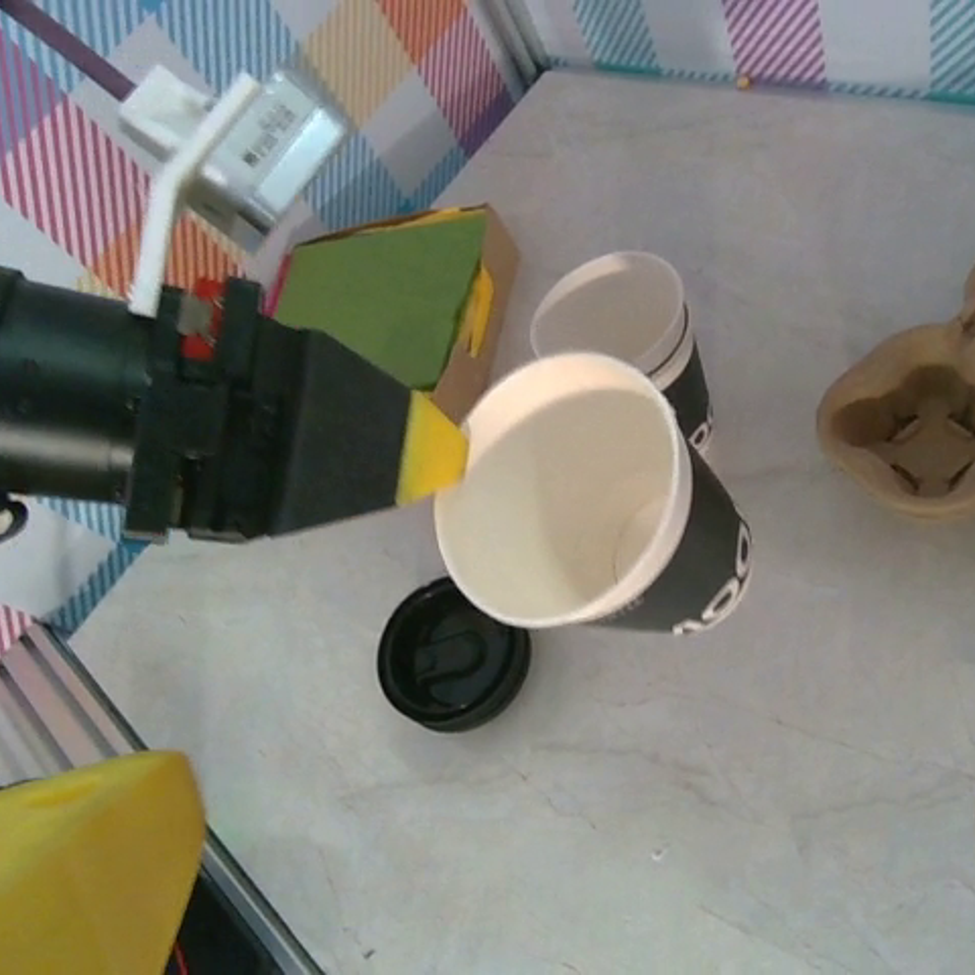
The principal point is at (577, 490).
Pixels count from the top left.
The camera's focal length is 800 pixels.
Tell me where the brown pulp cup carrier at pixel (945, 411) is, measured from the fingertips: x, y, z in metres, camera axes x right, y down, z forward. [0.209, -0.080, 0.361]
What is the 3D position of the black lid relative to the camera, given as x, y, z in metres with axes x right, y down, z forward? [-0.076, 0.107, 0.488]
